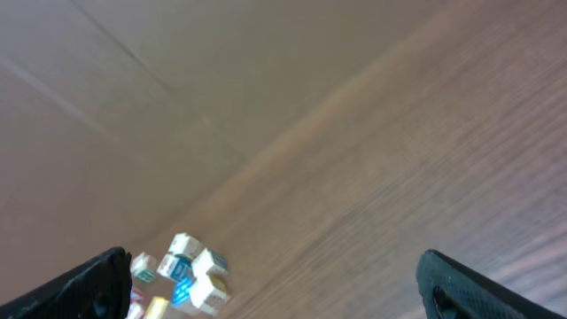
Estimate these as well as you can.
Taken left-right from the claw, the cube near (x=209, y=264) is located 94 millimetres to the left.
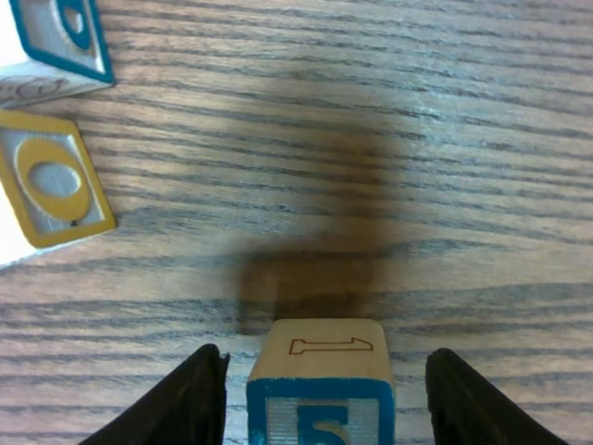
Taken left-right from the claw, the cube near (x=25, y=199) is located 63 millimetres to the left.
